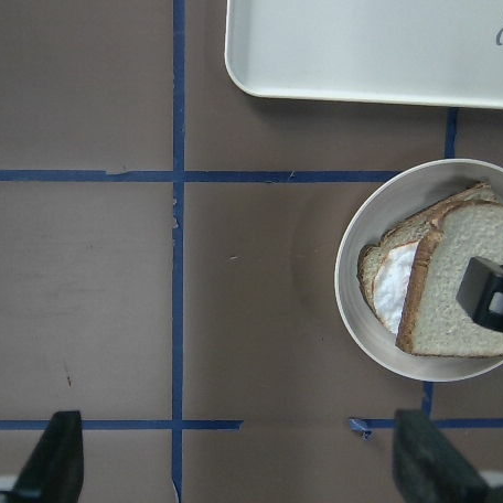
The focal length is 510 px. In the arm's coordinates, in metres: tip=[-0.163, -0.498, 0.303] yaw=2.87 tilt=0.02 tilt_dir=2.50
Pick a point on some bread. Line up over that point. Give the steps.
Bread: at (475, 227)
Where the gripper would land: (204, 262)
Gap right in the image: about 0.225 m
Gap up in the image: about 0.030 m
Image right, in the arm's axes = (cos(yaw), sin(yaw)) = (cos(2.87), sin(2.87)) = (-0.963, 0.268)
Image up, in the arm's axes = (-sin(yaw), cos(yaw)) = (-0.268, -0.963)
Move = gap right * image right + gap up * image up = 0.225 * (-0.963, 0.268) + 0.030 * (-0.268, -0.963) = (-0.225, 0.031) m
New position = tip + move = (-0.163, -0.498) + (-0.225, 0.031) = (-0.388, -0.467) m
Distance to move = sqrt((-0.225)^2 + 0.031^2) = 0.227 m
Lined up already (within 0.02 m)? 0.227 >= 0.02, so no
